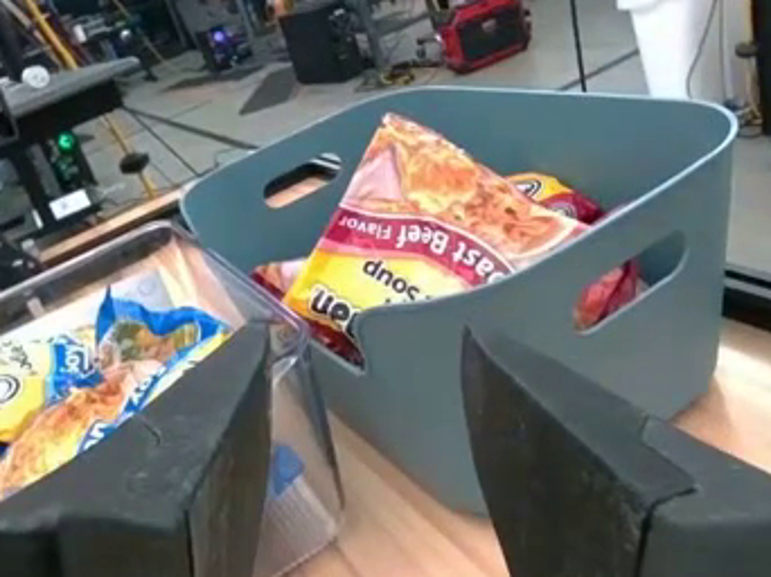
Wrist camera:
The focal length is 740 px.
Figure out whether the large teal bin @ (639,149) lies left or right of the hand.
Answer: right
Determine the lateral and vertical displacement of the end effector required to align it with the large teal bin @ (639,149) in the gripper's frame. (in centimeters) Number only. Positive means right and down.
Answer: (14.4, 3.3)
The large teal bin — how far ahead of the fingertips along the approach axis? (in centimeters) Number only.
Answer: 24.0
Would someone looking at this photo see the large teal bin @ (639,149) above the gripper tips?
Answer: yes
